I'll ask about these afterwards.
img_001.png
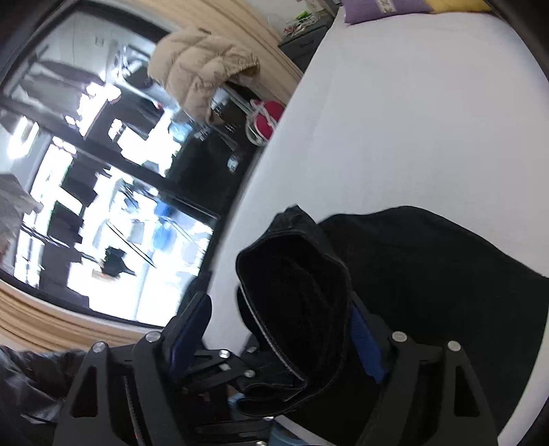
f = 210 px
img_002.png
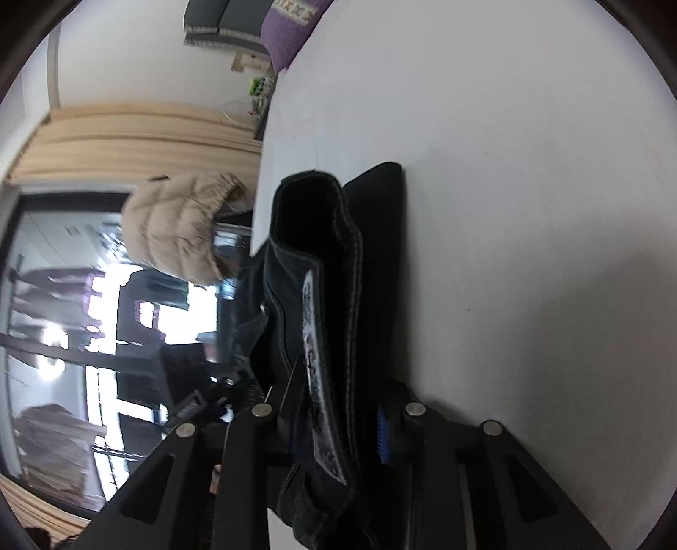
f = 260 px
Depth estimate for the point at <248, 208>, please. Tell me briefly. The depth is 126.3 centimeters.
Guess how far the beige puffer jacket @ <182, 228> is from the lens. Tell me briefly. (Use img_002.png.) I'd say 96.5 centimeters.
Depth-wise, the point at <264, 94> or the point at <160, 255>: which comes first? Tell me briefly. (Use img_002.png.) The closer one is the point at <160, 255>.
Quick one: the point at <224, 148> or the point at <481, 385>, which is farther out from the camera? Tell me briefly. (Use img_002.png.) the point at <224, 148>
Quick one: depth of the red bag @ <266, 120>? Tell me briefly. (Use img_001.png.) Looks like 121.8 centimeters.
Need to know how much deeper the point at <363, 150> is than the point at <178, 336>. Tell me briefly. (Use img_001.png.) by 21.1 centimeters
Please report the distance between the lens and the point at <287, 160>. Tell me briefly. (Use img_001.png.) It's roughly 39.6 centimeters from the lens.
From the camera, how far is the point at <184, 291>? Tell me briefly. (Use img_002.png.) It's roughly 209.0 centimeters from the lens.
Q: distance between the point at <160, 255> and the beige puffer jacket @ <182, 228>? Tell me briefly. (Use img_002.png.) I get 17.4 centimeters.
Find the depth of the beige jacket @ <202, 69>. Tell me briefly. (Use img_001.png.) It's about 81.2 centimeters away.
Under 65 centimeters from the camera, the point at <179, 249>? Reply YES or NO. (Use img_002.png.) NO
